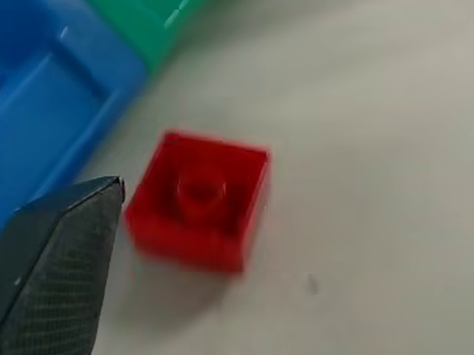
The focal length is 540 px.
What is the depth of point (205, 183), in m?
0.156
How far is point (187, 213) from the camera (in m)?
0.150
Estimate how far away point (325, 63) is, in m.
0.210
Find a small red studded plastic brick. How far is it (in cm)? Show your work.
Pixel: (194, 209)
Opposite edges: (180, 260), (213, 139)
Span in pixels = √((213 − 180)² + (260 − 139)²) = 125 px
Real span ≈ 3.7 cm
Distance from the camera = focal length × real span / span in pixels = 540 × 3.7 / 125 = 16.0 cm
